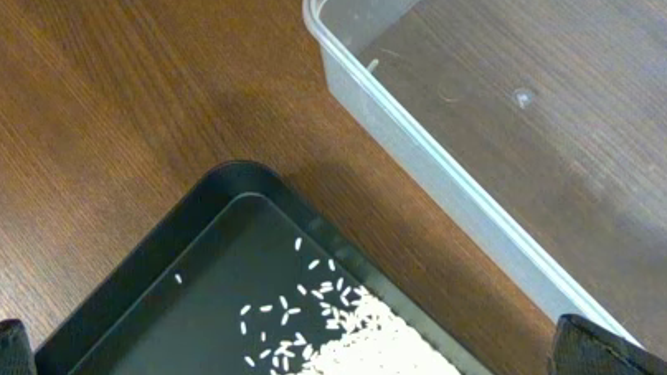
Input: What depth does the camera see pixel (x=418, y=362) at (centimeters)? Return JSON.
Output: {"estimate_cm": 28.8}
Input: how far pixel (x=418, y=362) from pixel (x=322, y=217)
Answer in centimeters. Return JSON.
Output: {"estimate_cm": 9.1}
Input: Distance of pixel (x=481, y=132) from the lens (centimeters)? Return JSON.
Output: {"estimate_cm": 31.3}
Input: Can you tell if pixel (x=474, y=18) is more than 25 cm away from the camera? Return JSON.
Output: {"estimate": true}
